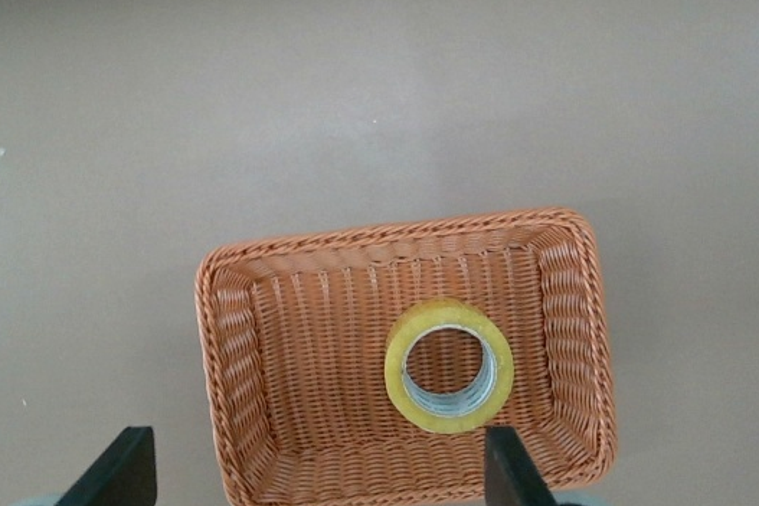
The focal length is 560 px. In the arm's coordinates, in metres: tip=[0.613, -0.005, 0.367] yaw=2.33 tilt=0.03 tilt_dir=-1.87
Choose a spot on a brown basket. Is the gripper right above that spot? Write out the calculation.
Brown basket: pixel (300, 310)
Spot straight below the gripper: (353, 270)
Gap right in the image ≈ -0.051 m
Gap up in the image ≈ -0.038 m
Image right, in the arm's axes = (cos(yaw), sin(yaw)) = (cos(2.33), sin(2.33)) = (-0.688, 0.725)
Image up, in the arm's axes = (-sin(yaw), cos(yaw)) = (-0.725, -0.688)
Move = gap right × image right + gap up × image up = -0.051 × (-0.688, 0.725) + (-0.038) × (-0.725, -0.688) = (0.063, -0.011) m
New position = tip + move = (0.613, -0.005) + (0.063, -0.011) = (0.676, -0.016) m
Distance to move = √(0.063² + (-0.011)²) = 0.064 m
Lined up (within 0.02 m)? 0.064 ≥ 0.02, so no
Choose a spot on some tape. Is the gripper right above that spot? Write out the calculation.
Tape: pixel (460, 411)
Spot straight below the gripper: (353, 270)
Gap right in the image ≈ 0.092 m
Gap up in the image ≈ -0.119 m
Image right, in the arm's axes = (cos(yaw), sin(yaw)) = (cos(2.33), sin(2.33)) = (-0.688, 0.725)
Image up, in the arm's axes = (-sin(yaw), cos(yaw)) = (-0.725, -0.688)
Move = gap right × image right + gap up × image up = 0.092 × (-0.688, 0.725) + (-0.119) × (-0.725, -0.688) = (0.023, 0.149) m
New position = tip + move = (0.613, -0.005) + (0.023, 0.149) = (0.636, 0.144) m
Distance to move = √(0.023² + 0.149²) = 0.151 m
Lined up (within 0.02 m)? 0.151 ≥ 0.02, so no
